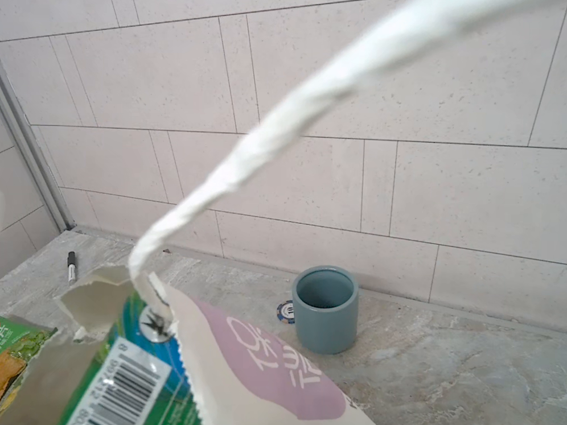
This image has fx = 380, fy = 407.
The grey-blue cup at (x=323, y=289): how wide? 0.071 meters
What's the z-distance of the grey-blue cup at (x=323, y=289) from the camera? 0.475 meters
